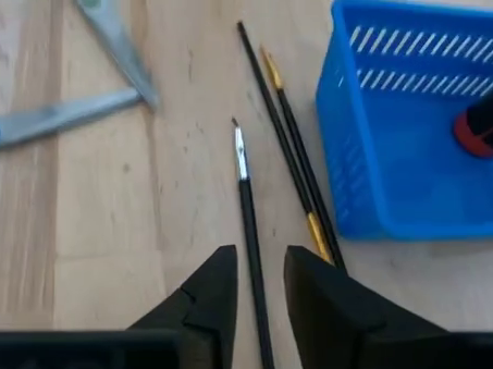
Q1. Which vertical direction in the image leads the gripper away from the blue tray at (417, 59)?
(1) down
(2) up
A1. (1) down

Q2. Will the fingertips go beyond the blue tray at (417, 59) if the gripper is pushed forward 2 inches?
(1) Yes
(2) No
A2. (2) No

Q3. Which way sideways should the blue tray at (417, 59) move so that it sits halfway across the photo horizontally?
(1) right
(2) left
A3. (2) left

